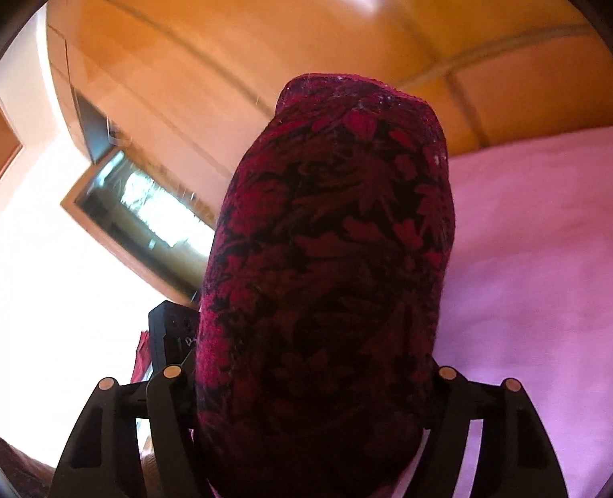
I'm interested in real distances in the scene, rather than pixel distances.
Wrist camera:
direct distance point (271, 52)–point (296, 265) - 57.4 centimetres.
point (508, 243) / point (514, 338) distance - 10.8 centimetres.
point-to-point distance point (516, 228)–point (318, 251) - 27.0 centimetres.
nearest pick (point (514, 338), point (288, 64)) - Point (514, 338).
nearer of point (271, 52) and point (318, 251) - Point (318, 251).
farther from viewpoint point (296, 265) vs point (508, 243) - Point (508, 243).
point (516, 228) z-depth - 20.1 centimetres.
